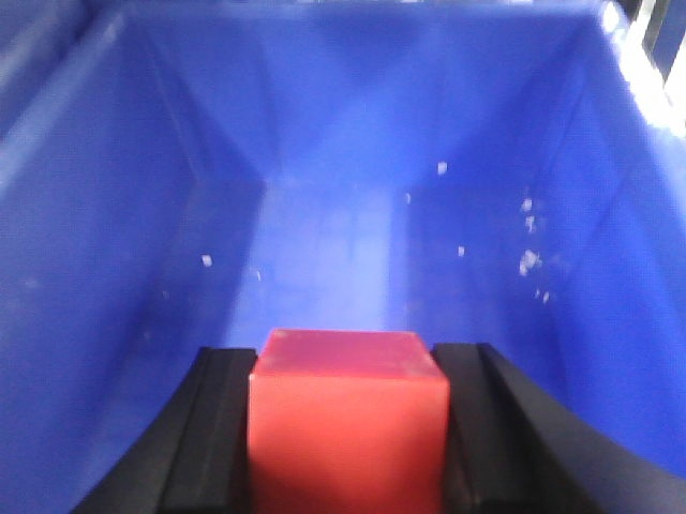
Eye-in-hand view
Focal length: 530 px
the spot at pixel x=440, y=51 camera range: 0.39 meters
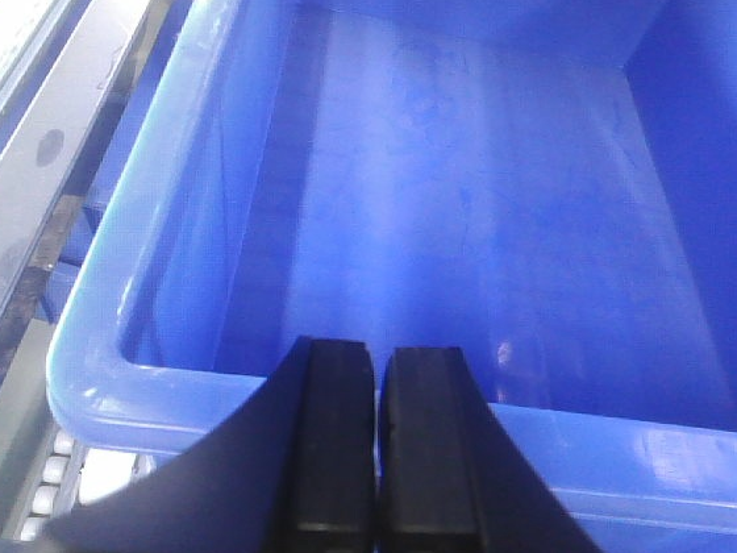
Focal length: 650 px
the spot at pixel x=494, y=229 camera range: 0.45 meters
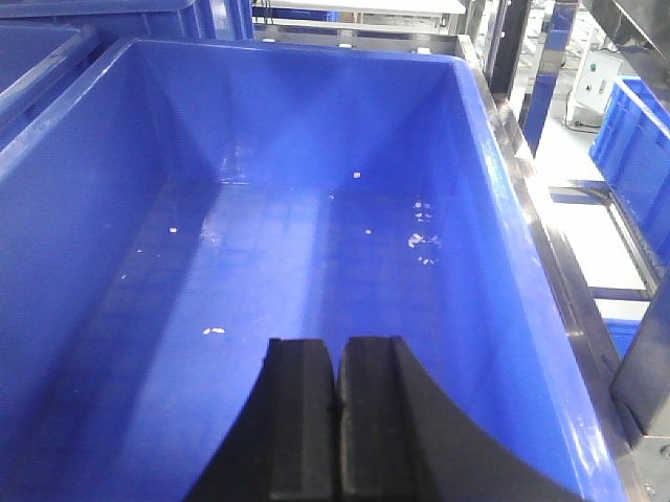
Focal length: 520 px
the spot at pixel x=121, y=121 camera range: 0.50 meters
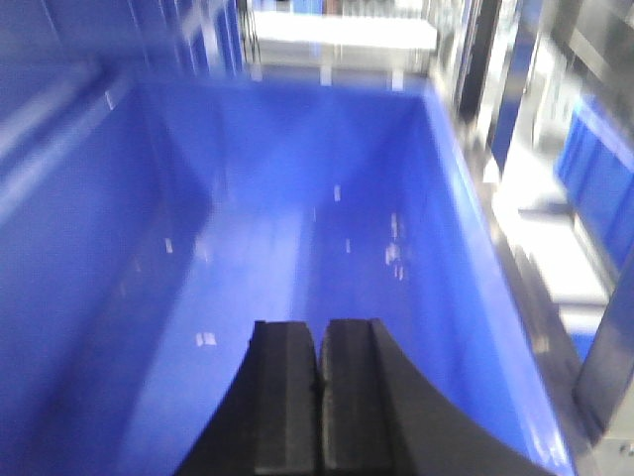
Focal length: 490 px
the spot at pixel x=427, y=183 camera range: 0.48 meters
